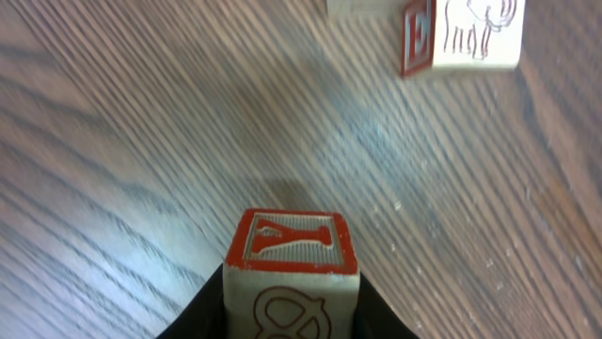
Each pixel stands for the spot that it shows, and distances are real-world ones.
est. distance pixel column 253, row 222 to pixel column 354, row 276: 33 millimetres
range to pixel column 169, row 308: 140 millimetres
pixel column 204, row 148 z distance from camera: 132 millimetres
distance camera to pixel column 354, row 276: 69 millimetres
